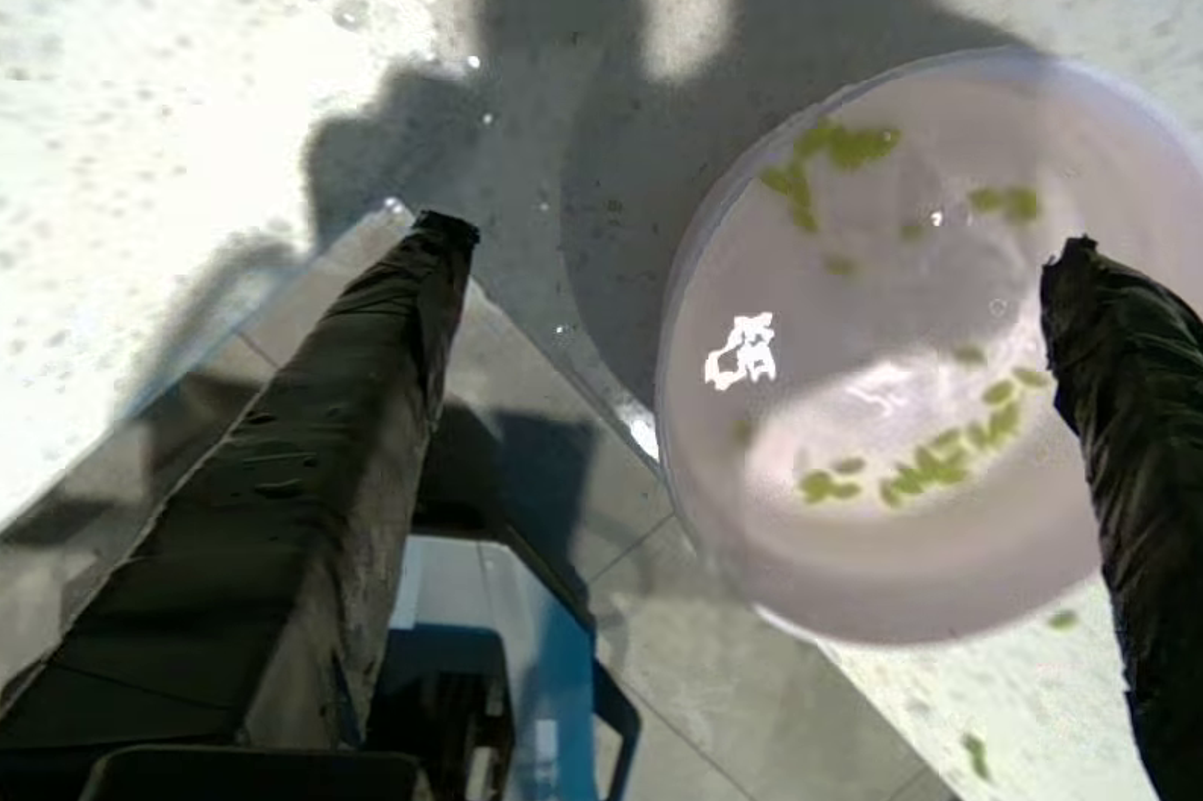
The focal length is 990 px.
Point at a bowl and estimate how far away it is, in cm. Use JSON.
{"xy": [891, 396], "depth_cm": 22.3}
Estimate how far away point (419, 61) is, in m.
0.196
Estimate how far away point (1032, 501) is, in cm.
22.6
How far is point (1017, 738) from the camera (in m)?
0.301
